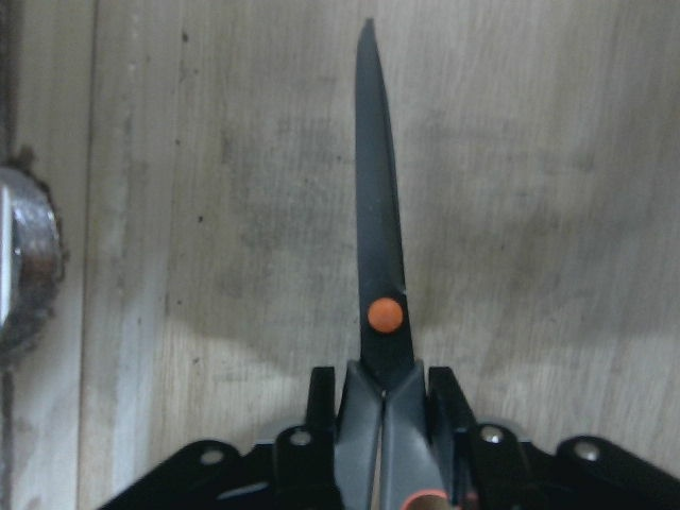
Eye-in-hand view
more distant of point 166,119 / point 574,397: point 574,397
more distant of point 651,328 / point 387,266: point 651,328
Euclidean point 387,266–point 651,328: 4 in
distance point 438,293 to point 248,430: 3 in
d(point 166,119, point 574,397): 6 in
